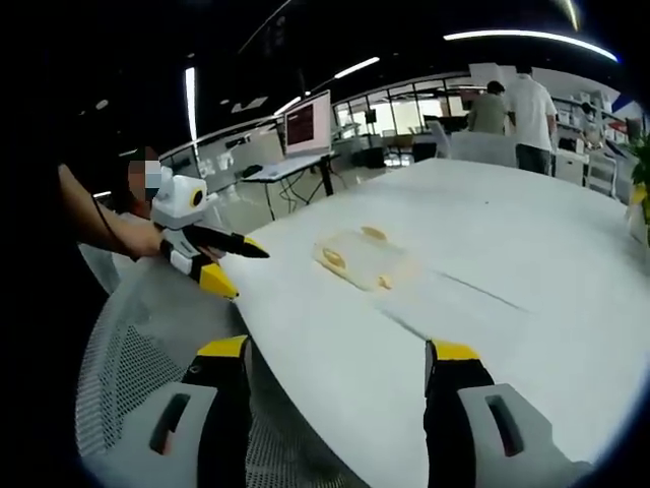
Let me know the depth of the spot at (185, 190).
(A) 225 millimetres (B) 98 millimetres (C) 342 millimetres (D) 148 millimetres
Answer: (A) 225 millimetres
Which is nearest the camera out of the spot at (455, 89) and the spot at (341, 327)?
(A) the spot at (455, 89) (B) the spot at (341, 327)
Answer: (B) the spot at (341, 327)
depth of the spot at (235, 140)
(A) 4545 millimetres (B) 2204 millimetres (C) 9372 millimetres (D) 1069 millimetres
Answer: (A) 4545 millimetres
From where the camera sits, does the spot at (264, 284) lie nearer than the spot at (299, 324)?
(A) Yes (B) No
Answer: (B) No
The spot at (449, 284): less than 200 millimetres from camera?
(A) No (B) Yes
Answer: (A) No
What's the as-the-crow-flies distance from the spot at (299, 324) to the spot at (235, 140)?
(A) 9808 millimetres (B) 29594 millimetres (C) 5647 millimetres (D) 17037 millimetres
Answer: (C) 5647 millimetres
